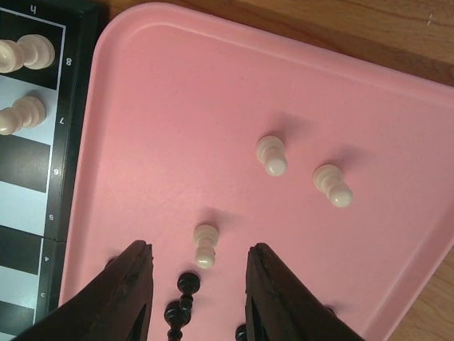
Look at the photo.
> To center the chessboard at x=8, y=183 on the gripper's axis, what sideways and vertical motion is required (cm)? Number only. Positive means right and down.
-11.5, 2.6
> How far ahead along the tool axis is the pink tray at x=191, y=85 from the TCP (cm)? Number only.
9.6
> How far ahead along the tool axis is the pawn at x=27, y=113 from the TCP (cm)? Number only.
7.4
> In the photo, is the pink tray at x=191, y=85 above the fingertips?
yes
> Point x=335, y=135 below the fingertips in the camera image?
no
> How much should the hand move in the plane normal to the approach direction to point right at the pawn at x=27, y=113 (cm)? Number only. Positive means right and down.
-8.7, -2.1
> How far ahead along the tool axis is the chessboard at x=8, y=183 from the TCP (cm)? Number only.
8.2
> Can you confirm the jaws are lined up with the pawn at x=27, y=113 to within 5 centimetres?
no
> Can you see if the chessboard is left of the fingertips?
yes
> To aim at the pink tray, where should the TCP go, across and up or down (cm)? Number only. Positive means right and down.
-0.7, -2.9
